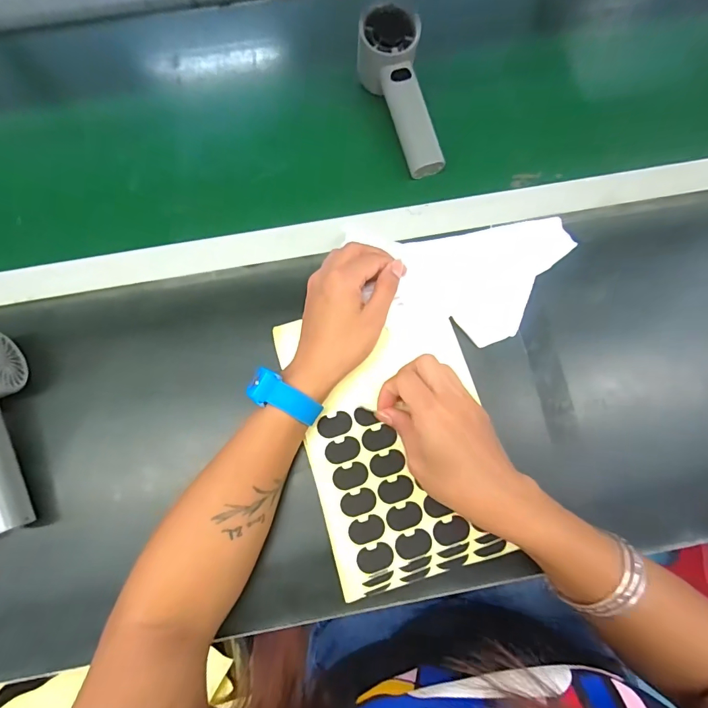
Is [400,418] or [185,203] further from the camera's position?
[185,203]

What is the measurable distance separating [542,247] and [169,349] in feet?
1.14

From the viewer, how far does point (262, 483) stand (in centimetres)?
30.3

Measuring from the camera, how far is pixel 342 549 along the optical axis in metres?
0.33

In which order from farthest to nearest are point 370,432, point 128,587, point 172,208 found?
point 172,208, point 370,432, point 128,587

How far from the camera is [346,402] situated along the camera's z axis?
35.1 centimetres

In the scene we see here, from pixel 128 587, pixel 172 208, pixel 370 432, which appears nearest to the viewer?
pixel 128 587

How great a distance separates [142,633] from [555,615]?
36.2 centimetres

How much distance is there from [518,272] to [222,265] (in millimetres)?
272

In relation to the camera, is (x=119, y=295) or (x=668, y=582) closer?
(x=668, y=582)

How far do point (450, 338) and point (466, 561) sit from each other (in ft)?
0.60

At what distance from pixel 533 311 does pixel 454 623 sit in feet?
1.11

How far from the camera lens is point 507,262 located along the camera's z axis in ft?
1.26

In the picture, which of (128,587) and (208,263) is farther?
(208,263)

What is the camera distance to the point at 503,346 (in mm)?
366

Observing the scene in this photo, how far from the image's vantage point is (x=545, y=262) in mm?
387

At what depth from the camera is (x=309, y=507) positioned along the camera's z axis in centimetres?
35.0

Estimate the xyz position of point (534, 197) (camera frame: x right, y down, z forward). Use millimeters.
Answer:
(171, -149, 395)

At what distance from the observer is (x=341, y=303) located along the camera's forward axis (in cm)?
31.1

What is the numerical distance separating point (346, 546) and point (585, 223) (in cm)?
36.0

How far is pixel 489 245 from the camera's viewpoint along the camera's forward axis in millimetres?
384

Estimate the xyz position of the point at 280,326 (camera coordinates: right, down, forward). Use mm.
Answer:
(-65, -24, 369)

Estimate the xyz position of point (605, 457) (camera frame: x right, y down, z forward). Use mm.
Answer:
(216, 89, 354)
